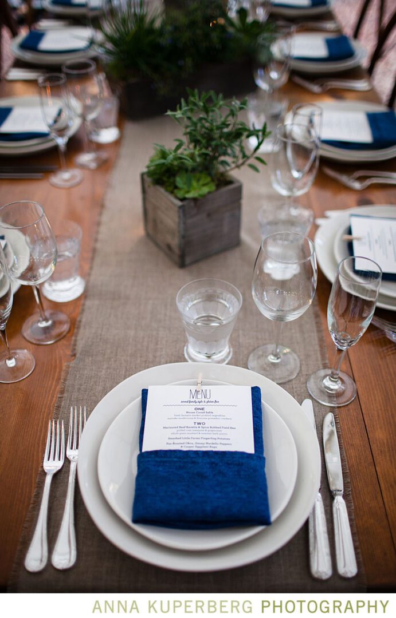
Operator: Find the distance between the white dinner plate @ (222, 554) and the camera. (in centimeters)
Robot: About 82.3 centimeters from the camera.
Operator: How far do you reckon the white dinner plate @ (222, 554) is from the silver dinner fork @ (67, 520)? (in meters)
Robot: Best guess: 0.188 meters.
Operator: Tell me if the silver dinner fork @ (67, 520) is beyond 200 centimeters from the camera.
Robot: no
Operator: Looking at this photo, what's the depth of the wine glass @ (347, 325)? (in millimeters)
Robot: Estimated at 998 millimeters.
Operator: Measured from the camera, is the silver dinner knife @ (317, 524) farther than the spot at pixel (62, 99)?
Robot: no
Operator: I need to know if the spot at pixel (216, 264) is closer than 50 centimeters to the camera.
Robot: no
